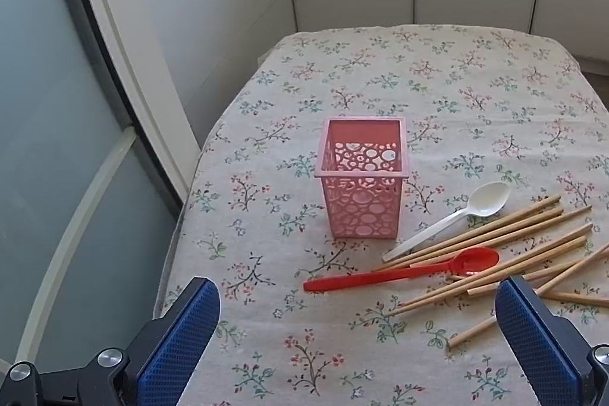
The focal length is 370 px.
Q1. Suppose the robot wants the red spoon at x=477, y=258 to leave its view as fast as possible. Should it rotate the camera left or right?
A1. left

Q2. Which side of the image centre is crowded by the red spoon at x=477, y=258, right or left?
A2. right

